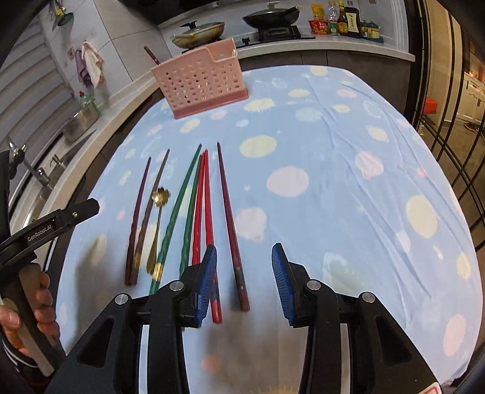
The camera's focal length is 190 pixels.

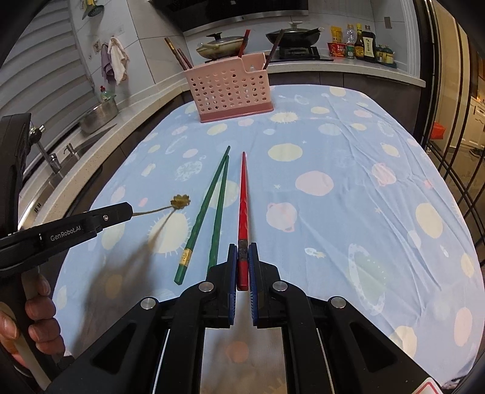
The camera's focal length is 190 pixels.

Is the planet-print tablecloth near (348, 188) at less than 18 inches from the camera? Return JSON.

{"value": true}

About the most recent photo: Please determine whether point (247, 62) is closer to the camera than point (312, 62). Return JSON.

{"value": true}

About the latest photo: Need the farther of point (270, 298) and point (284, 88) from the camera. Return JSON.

{"value": "point (284, 88)"}

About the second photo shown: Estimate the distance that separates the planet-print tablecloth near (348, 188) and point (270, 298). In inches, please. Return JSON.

{"value_in": 7.5}

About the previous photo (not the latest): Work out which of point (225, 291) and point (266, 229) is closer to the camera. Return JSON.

{"value": "point (225, 291)"}

